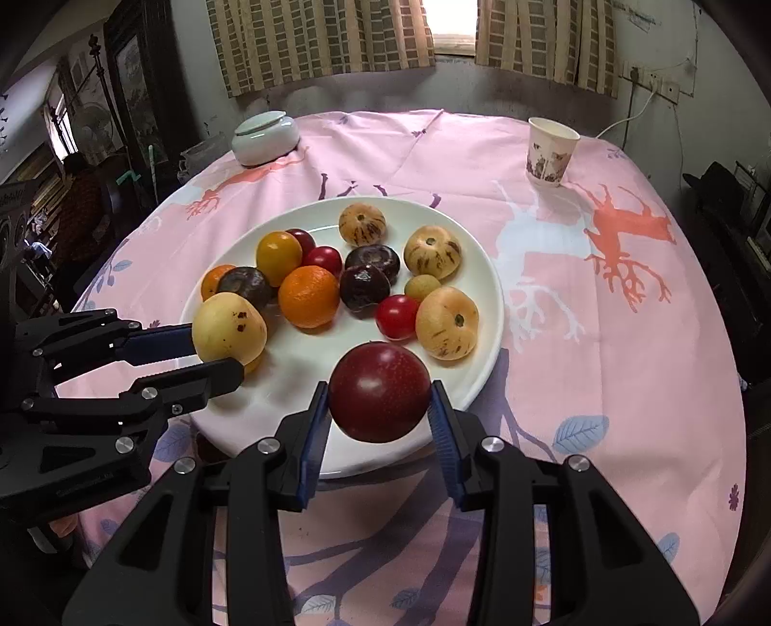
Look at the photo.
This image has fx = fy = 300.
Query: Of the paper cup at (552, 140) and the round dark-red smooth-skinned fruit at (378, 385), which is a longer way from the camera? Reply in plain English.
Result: My answer is the paper cup.
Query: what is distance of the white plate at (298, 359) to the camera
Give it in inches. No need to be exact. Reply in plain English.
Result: Roughly 8 inches.
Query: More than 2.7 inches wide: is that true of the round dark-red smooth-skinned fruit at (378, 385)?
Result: Nope.
